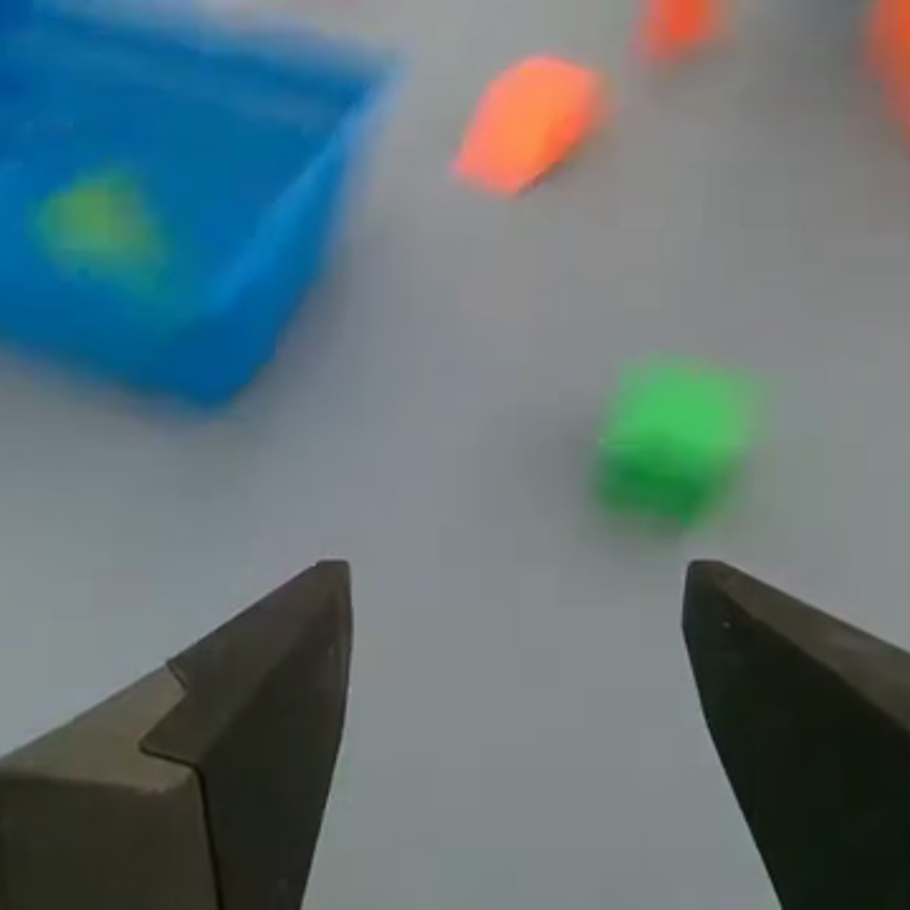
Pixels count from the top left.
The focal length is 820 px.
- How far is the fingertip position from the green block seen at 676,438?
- Approximately 0.115 m.
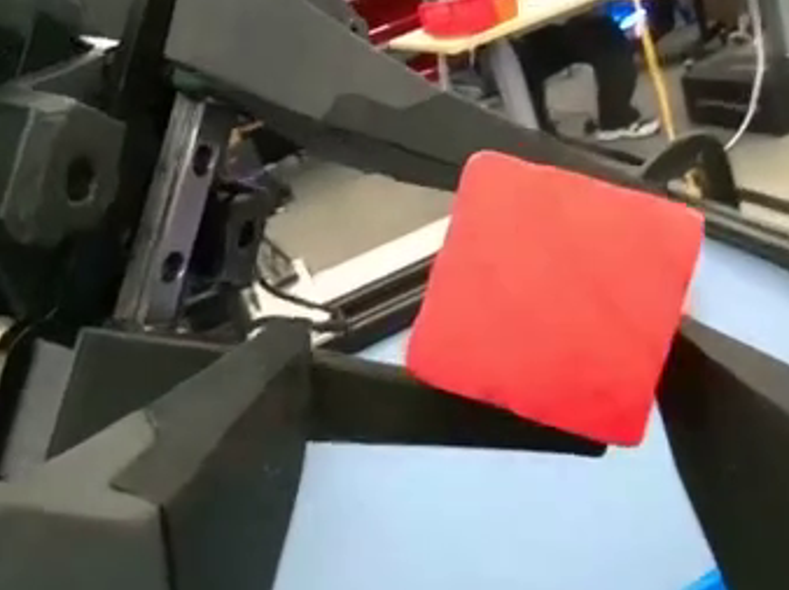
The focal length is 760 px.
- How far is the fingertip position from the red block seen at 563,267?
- Approximately 0.025 m.
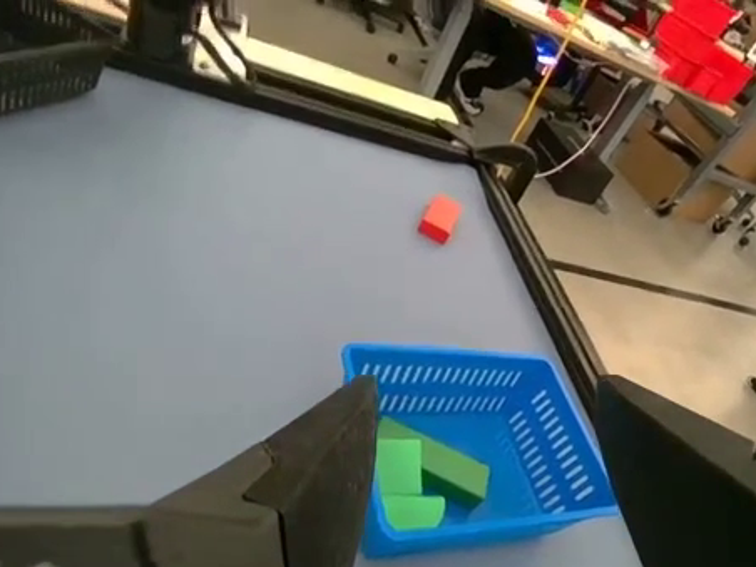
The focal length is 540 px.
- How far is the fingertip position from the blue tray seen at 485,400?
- Approximately 0.266 m.
